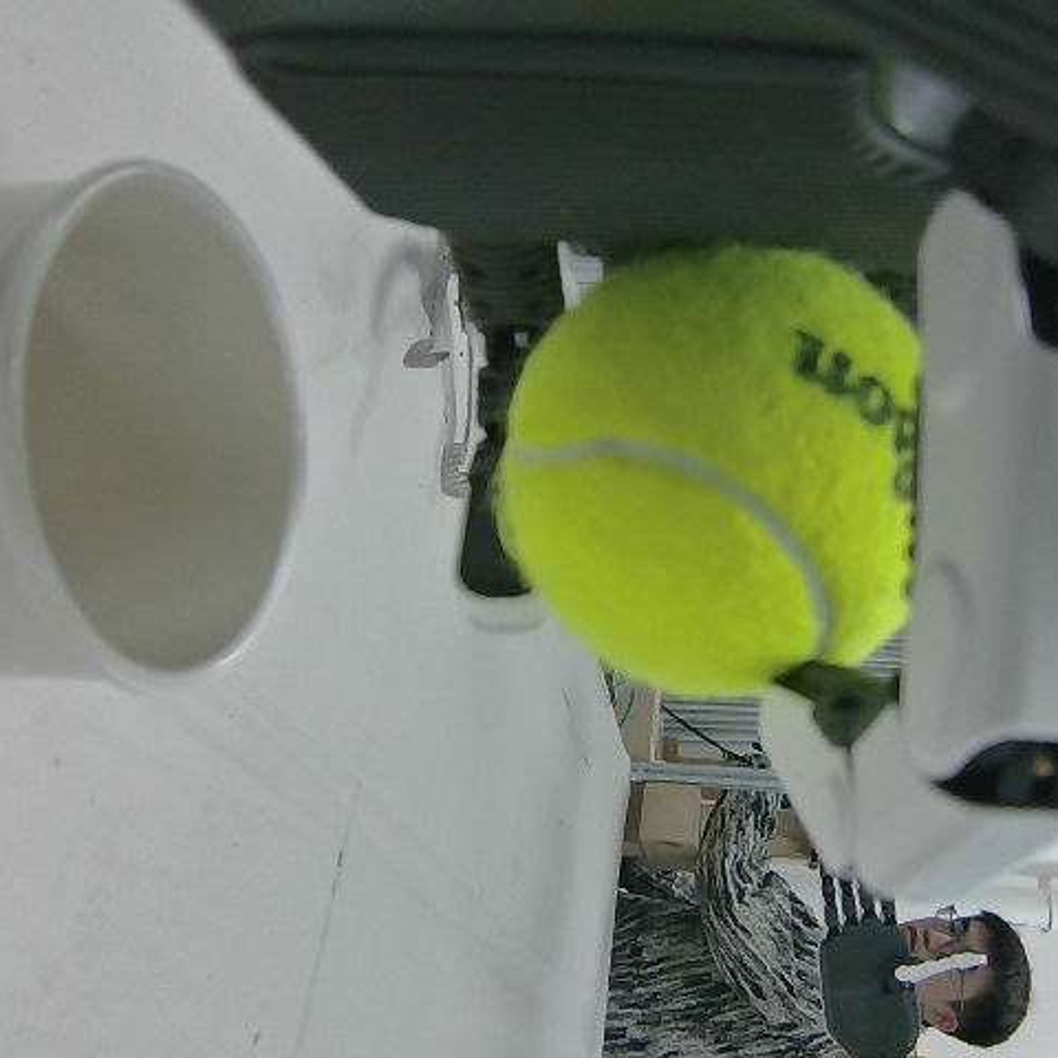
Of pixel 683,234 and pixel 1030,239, pixel 683,234 is lower.
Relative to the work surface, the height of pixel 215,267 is 0.084 meters.
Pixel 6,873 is 0.000 meters above the work surface.
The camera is 0.195 meters above the work surface.
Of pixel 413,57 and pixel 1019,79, pixel 413,57 is lower.
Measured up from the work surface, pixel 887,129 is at 0.204 meters.
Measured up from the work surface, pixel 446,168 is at 0.163 meters.
